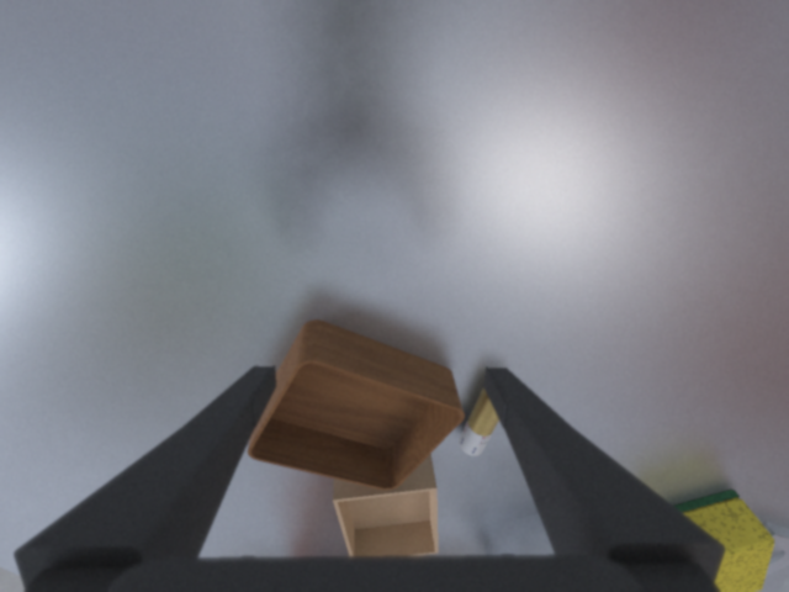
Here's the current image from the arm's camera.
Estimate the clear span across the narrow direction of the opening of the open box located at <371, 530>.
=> 2.1 in
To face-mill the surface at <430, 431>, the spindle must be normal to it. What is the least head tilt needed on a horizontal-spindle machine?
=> 0 degrees
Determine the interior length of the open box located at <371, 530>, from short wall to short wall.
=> 3.0 in
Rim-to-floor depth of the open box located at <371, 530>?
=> 0.8 in
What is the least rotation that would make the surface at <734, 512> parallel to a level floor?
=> 90 degrees
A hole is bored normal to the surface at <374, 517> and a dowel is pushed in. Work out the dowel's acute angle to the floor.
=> 90 degrees
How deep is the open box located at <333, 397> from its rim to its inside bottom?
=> 1.0 in
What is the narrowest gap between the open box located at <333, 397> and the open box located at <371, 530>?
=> 0.4 in
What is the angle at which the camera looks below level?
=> 55 degrees
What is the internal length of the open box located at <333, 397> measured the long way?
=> 3.1 in
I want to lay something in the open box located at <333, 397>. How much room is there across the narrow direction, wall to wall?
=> 2.7 in
